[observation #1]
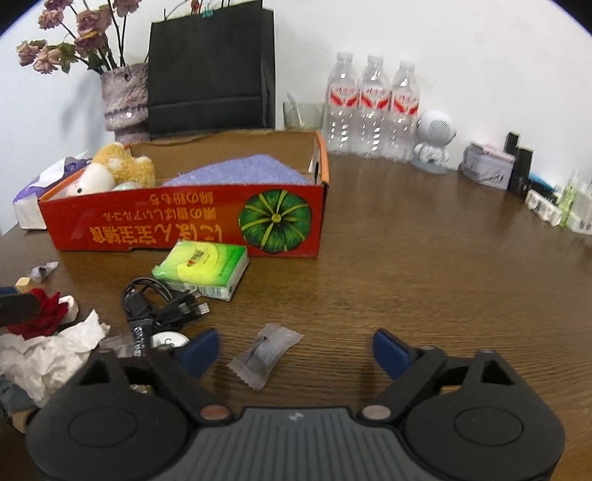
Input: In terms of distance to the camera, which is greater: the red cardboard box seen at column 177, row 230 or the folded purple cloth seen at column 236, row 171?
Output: the folded purple cloth
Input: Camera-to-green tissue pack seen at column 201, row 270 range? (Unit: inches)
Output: 7.7 inches
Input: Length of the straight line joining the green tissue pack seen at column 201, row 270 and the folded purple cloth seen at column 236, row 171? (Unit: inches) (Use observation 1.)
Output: 5.1 inches
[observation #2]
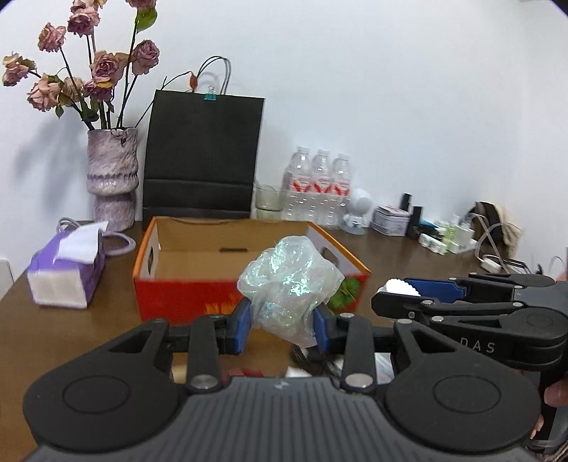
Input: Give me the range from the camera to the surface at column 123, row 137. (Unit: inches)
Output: 18.3 inches
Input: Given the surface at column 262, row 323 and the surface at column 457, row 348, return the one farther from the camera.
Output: the surface at column 262, row 323
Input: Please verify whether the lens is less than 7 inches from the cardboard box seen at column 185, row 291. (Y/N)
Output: N
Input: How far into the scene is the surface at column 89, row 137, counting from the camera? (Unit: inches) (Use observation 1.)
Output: 23.2 inches
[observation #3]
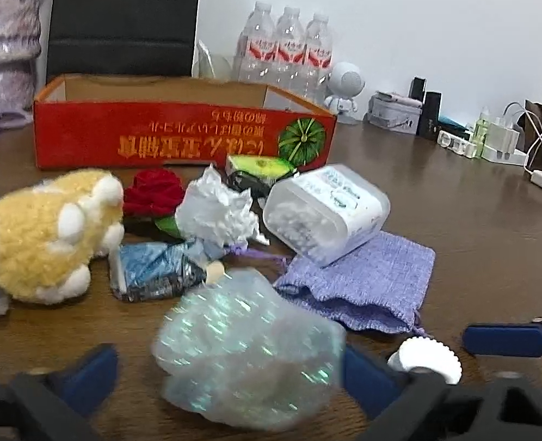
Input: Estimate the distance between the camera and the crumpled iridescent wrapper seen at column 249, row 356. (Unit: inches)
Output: 5.1 inches
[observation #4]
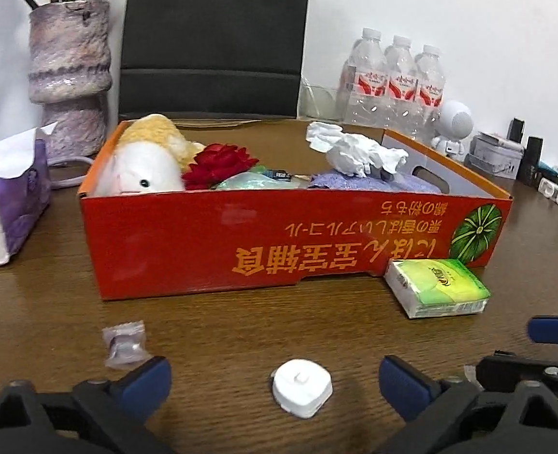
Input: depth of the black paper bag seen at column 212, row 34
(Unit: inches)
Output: 17.4 inches
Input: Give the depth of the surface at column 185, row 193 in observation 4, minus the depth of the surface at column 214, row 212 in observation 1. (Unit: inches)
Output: -1.1 inches
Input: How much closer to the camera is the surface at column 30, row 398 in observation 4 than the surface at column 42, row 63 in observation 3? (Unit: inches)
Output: 22.8 inches
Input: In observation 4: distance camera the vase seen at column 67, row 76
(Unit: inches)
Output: 15.9 inches
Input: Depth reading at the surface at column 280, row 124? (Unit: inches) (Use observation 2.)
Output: 26.4 inches
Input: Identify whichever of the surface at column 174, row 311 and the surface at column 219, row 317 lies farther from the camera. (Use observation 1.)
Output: the surface at column 219, row 317
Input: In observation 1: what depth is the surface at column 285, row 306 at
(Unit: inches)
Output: 7.8 inches
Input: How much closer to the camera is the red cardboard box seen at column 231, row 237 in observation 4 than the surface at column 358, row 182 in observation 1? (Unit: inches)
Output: 7.7 inches
